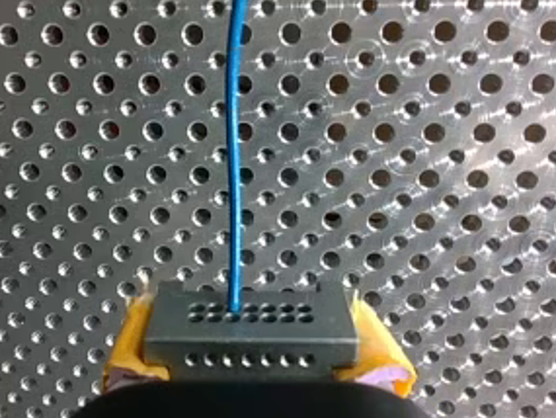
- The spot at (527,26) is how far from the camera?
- 9.4 inches
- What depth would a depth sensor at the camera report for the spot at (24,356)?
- 12.1 inches
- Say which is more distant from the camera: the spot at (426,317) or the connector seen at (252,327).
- the spot at (426,317)
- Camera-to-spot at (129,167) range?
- 10.4 inches
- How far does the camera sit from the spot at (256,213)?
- 10.6 inches
